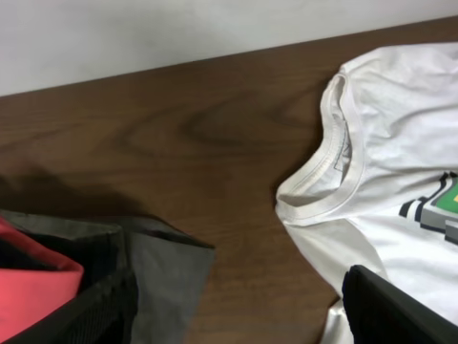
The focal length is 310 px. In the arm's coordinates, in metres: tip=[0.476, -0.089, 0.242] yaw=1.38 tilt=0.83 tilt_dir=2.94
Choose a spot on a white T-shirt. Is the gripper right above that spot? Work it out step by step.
White T-shirt: at (408, 202)
Spot straight below the gripper: (235, 290)
Offset right in the picture: about 0.199 m
Offset up in the picture: about 0.095 m
Picture right, in the arm's axes = (cos(yaw), sin(yaw)) = (cos(1.38), sin(1.38)) = (0.190, 0.982)
Picture up, in the arm's axes = (-sin(yaw), cos(yaw)) = (-0.982, 0.190)
Move = offset right * picture right + offset up * picture up = 0.199 * (0.190, 0.982) + 0.095 * (-0.982, 0.190) = (-0.055, 0.213) m
New position = tip + move = (0.476, -0.089) + (-0.055, 0.213) = (0.421, 0.124) m
Length of the move = sqrt((-0.055)^2 + 0.213^2) = 0.220 m
Lined up (within 0.02 m)? 0.220 >= 0.02, so no
